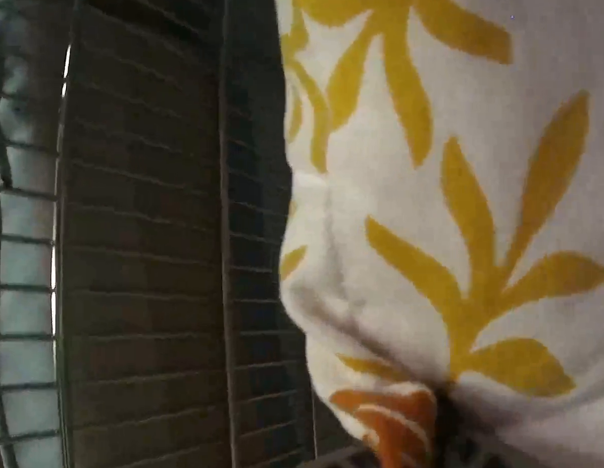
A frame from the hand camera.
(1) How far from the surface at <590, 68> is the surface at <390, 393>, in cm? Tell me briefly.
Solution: The distance separating the surface at <390, 393> and the surface at <590, 68> is roughly 7.8 cm.
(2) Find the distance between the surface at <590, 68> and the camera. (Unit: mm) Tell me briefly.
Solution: Looking through the camera, the surface at <590, 68> is about 89 mm away.
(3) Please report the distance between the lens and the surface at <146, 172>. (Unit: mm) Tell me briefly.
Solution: The camera sees the surface at <146, 172> at a depth of 272 mm.
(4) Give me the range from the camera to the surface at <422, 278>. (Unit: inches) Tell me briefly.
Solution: Looking through the camera, the surface at <422, 278> is about 3.9 in away.
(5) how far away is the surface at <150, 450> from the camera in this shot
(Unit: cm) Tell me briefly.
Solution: In this image, the depth of the surface at <150, 450> is roughly 24.0 cm.
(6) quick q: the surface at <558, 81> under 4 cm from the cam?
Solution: no
